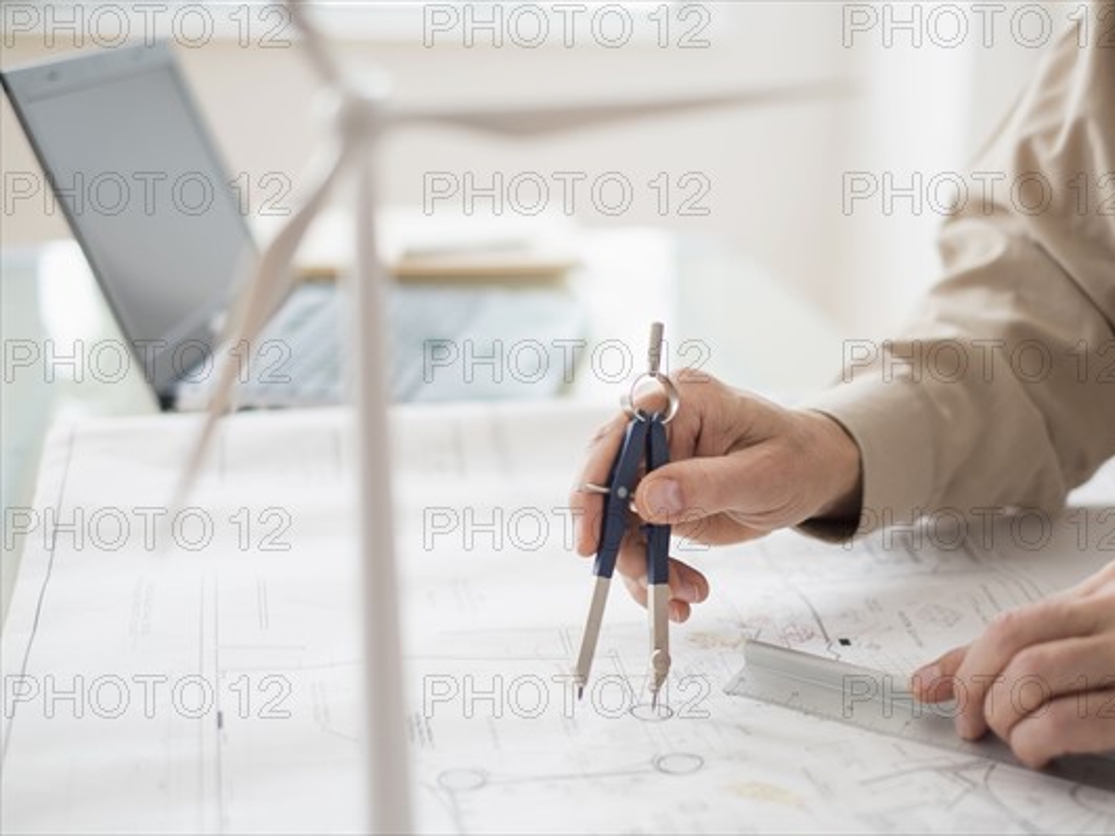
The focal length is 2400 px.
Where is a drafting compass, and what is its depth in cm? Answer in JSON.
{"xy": [619, 520], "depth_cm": 100.2}
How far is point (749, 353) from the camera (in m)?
1.471
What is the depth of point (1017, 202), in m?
1.199
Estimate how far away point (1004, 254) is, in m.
1.190
